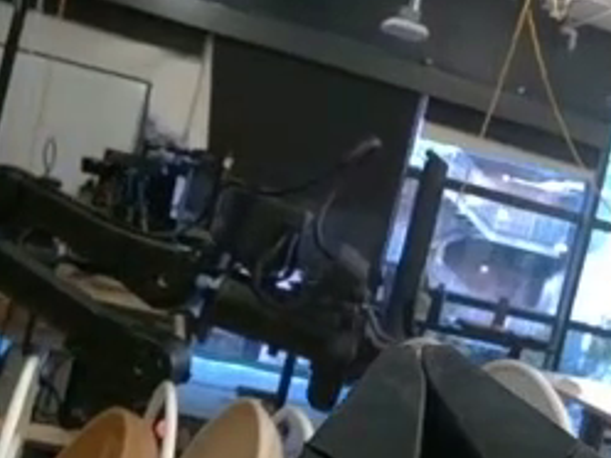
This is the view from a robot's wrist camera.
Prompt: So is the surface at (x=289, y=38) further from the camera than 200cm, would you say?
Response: Yep

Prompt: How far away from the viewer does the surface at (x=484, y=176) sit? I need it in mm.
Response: It's about 4944mm away.

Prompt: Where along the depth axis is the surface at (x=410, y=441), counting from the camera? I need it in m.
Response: It's 0.075m away.

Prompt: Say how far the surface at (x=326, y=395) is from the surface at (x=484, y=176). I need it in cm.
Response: 443.7cm or so.

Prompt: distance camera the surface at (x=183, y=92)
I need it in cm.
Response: That's 493.9cm.

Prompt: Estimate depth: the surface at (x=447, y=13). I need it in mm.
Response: 5034mm.

